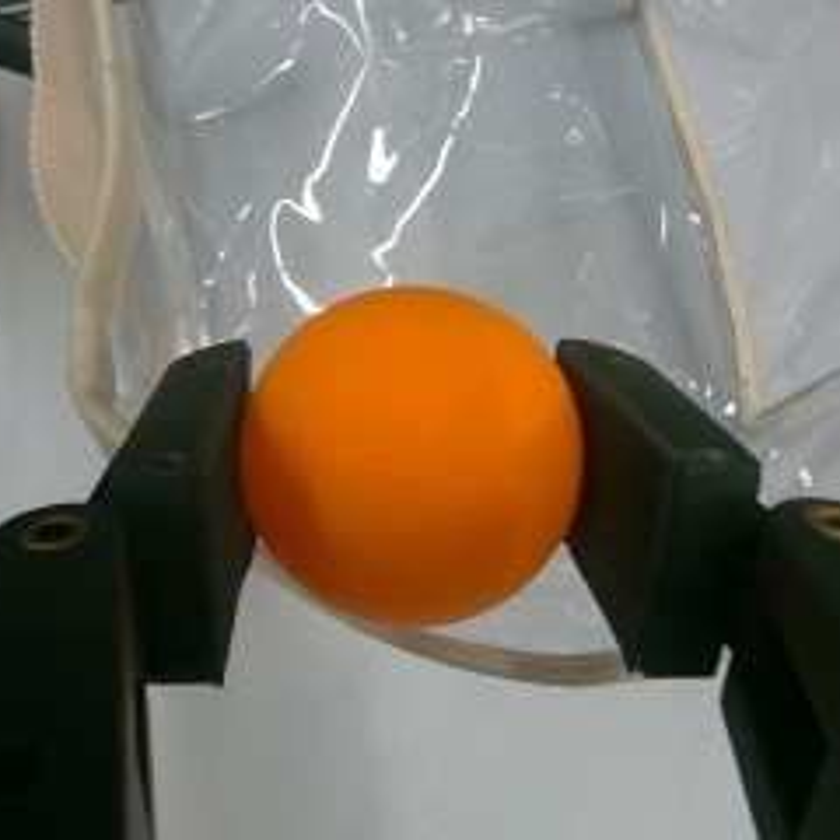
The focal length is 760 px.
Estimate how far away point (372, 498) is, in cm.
8.9
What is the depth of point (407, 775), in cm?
30.3
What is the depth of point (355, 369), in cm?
9.4
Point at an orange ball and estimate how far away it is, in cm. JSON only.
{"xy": [407, 428], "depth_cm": 9.0}
